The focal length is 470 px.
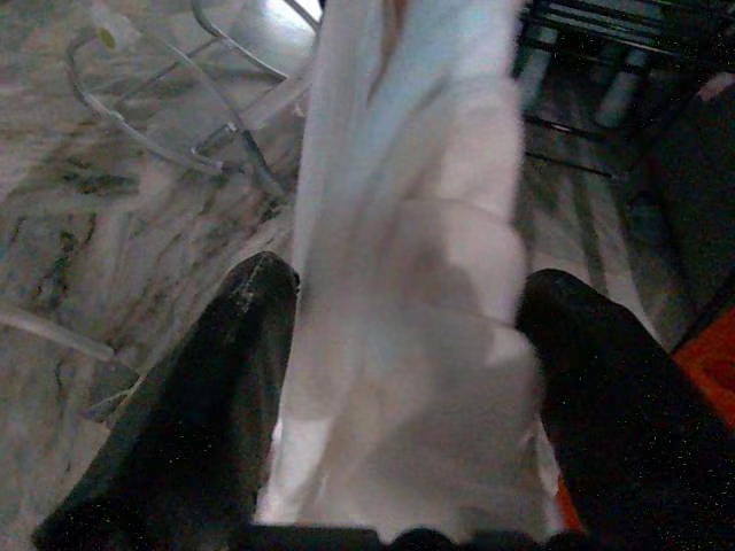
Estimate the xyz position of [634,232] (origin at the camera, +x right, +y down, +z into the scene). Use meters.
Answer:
(0.620, -0.086, 1.063)

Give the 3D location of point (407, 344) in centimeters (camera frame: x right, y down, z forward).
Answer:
(0.7, 1.3, 7.9)

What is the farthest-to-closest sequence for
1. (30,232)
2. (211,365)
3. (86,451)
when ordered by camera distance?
(30,232), (86,451), (211,365)

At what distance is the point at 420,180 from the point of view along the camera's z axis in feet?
0.261

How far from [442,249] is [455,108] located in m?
0.024

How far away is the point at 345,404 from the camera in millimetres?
96

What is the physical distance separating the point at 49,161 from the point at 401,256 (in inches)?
46.76

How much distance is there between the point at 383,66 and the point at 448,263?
4.0 cm

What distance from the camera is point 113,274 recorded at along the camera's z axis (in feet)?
2.877

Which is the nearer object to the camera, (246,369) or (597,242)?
(246,369)

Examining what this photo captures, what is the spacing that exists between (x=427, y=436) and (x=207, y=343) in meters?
0.036

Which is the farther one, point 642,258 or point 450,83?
point 642,258

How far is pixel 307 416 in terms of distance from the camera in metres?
0.105

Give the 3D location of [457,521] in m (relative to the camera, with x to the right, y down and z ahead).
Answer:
(0.014, 0.037, 0.068)

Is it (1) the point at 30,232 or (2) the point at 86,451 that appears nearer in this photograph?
(2) the point at 86,451

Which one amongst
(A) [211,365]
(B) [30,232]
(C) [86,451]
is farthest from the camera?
(B) [30,232]

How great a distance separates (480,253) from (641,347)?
0.090 feet

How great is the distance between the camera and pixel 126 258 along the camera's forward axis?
900 millimetres

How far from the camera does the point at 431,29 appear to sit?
0.080 m

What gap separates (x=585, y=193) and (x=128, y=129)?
1093 millimetres

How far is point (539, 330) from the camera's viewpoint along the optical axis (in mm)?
81

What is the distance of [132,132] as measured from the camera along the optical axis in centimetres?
106.2

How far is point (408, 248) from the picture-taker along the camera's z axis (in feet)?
0.262
